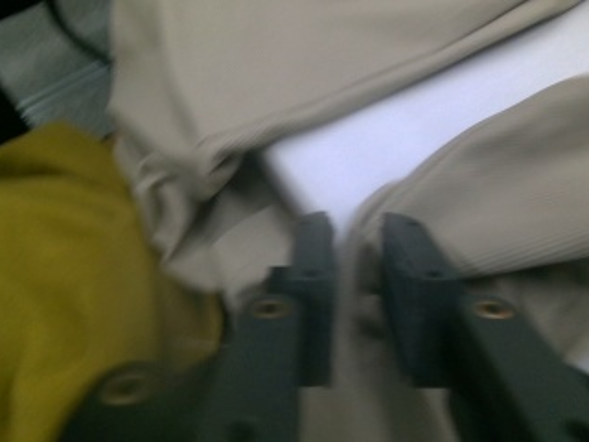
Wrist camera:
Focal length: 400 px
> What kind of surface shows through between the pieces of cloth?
A smooth, plain white surface shows between them.
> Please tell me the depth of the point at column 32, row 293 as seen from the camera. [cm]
About 18.3 centimetres.
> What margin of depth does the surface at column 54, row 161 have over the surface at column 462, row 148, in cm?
About 16.2 centimetres.
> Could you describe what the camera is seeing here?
The view is a blurry close-up of rumpled cloth, with beige or taupe fabric across much of the frame and a mustard-yellow piece on the left. Two dark gripper fingers reach in from the bottom, and a smooth white area shows between the folds of fabric. A bit of grey material and a dark cord appear in the top left corner.
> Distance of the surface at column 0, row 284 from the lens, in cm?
About 18.1 centimetres.
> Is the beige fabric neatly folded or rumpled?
It looks rumpled, with loose folds and creases.
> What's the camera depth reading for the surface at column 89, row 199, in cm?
About 22.9 centimetres.
